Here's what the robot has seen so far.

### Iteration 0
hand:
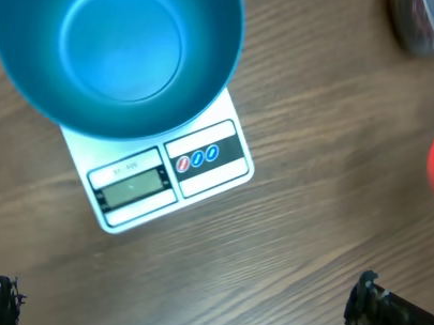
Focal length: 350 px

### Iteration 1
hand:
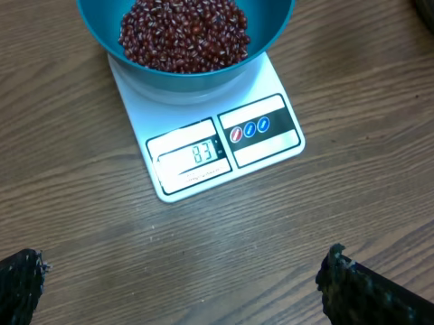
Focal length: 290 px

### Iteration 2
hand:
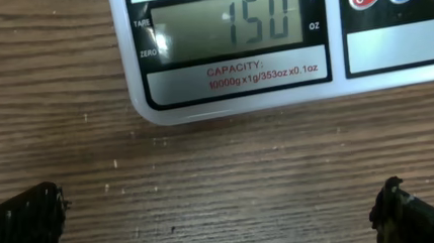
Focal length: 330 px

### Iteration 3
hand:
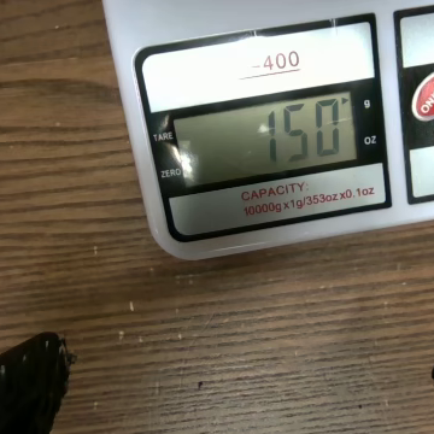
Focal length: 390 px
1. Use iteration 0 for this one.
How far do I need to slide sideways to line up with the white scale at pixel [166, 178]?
left by 1.9 cm
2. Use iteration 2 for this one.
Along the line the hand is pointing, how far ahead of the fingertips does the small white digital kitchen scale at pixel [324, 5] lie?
about 4.6 cm
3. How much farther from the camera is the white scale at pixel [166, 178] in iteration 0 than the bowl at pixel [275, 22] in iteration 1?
8.7 cm
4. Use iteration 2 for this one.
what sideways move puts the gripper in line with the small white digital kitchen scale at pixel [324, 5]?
right by 3.6 cm
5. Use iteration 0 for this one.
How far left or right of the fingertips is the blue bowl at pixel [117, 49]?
left by 5.9 cm
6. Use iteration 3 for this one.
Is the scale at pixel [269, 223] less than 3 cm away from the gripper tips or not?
no
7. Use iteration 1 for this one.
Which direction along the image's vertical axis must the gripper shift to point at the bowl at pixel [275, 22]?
up
